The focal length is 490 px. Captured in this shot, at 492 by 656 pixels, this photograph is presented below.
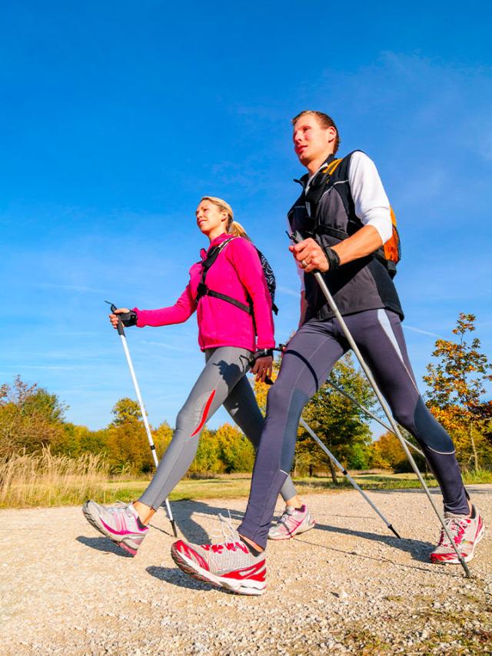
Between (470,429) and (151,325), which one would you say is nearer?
(151,325)

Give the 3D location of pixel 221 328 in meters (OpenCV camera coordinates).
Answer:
(-0.19, 0.01, 3.70)

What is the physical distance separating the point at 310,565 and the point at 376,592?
666 mm

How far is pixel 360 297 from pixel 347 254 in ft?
1.26

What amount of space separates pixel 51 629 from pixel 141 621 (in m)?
0.38

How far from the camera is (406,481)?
34.1 ft

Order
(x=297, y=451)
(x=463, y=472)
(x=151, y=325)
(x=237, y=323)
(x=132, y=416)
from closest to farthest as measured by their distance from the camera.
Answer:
(x=237, y=323), (x=151, y=325), (x=463, y=472), (x=297, y=451), (x=132, y=416)

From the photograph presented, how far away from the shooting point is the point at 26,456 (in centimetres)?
928

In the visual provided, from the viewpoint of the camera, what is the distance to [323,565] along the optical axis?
2.87 metres

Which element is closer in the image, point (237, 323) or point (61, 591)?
point (61, 591)

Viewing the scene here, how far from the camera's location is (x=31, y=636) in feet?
6.45

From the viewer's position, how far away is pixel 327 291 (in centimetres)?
273

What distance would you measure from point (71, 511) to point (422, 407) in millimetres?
4556

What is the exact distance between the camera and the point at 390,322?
2.92 m

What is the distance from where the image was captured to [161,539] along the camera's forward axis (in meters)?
3.83

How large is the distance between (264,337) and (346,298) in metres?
0.89

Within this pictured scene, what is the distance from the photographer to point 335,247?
8.72 feet

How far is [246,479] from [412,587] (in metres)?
16.1

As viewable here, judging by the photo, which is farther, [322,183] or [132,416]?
[132,416]

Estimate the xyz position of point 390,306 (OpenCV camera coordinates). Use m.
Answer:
(0.87, -0.13, 2.95)

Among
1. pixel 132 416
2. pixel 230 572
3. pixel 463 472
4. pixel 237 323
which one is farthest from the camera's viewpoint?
pixel 132 416

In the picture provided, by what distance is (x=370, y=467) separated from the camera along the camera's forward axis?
40.3 m

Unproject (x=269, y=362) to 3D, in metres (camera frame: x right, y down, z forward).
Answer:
(0.18, 0.26, 3.72)
